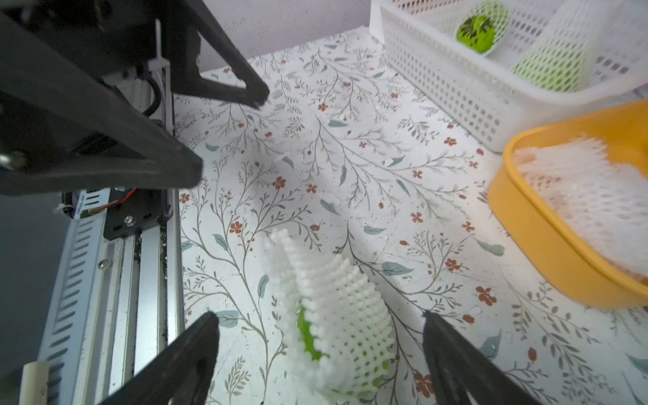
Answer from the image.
Prompt: Forward distance along the gripper's axis, fingertips to the yellow tray at [570, 265]?
Response: Estimated 0.082 metres.

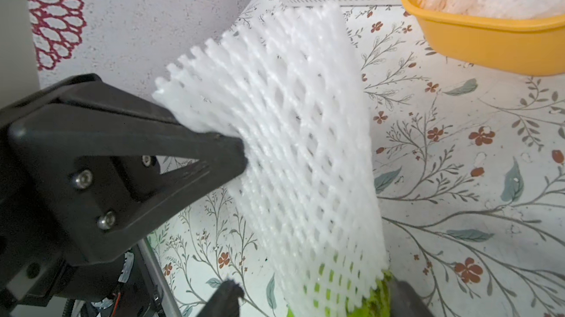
Prompt: Forward distance along the gripper's axis, fingertips to the yellow tub at [531, 47]?
Response: Estimated 0.146 metres.

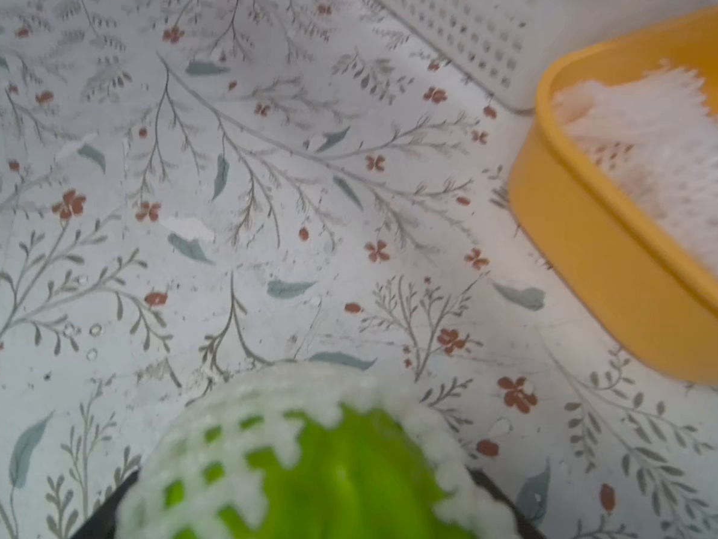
Prompt: Forward distance along the gripper's axis, fingertips to the yellow tray at [668, 310]?
Response: Estimated 0.076 metres.

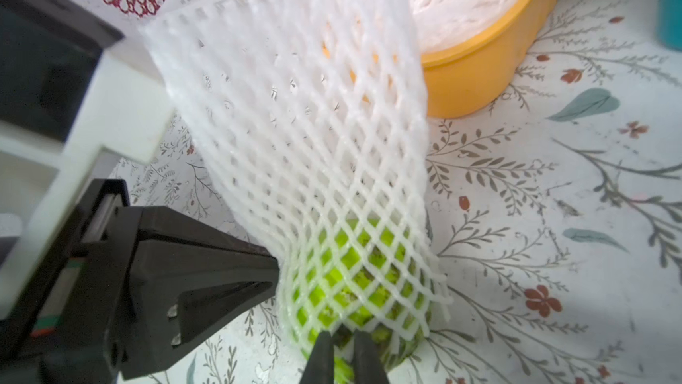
Prompt: Forward distance along the gripper's axis, fingertips to the yellow tub at [470, 70]?
Response: Estimated 0.109 metres.

